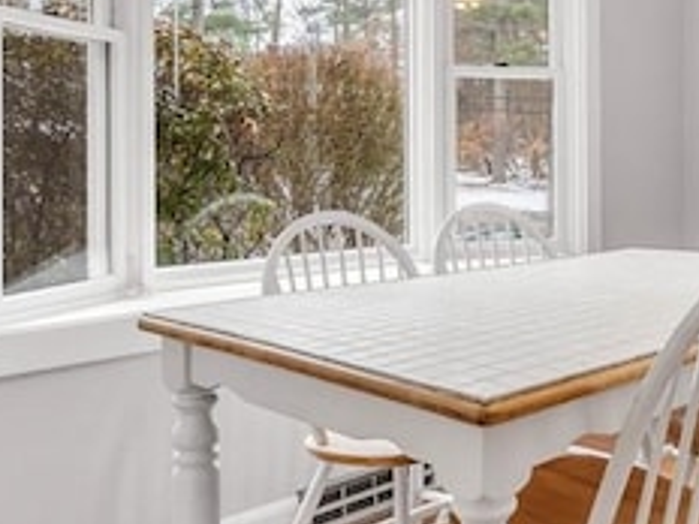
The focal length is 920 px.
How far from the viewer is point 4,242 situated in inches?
95.8

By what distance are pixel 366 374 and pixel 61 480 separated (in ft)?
4.00

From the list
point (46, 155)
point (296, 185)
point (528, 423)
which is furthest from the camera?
point (296, 185)

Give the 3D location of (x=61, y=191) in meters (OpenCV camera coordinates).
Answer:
(-0.70, -0.19, 2.56)

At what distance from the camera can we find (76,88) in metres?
2.58

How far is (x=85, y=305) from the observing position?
260 centimetres

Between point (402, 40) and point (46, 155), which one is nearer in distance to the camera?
point (46, 155)

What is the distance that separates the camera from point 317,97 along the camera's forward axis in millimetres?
3105

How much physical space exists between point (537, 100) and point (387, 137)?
2.22 feet

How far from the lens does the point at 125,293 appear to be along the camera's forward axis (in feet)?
8.85

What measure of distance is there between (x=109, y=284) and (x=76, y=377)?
344mm

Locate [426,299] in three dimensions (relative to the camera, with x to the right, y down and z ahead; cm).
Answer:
(18, 8, 207)

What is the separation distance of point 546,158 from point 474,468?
2491 mm

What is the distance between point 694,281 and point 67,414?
4.98ft

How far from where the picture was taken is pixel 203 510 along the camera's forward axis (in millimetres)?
1873

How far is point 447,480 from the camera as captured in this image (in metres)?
1.29

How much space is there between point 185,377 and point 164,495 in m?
0.83

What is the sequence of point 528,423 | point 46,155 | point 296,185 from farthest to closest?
point 296,185, point 46,155, point 528,423

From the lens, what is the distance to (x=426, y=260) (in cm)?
335

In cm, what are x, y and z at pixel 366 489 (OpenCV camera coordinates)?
(7, 67, 291)

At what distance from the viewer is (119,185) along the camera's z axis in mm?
2665

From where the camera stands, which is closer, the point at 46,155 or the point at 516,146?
the point at 46,155
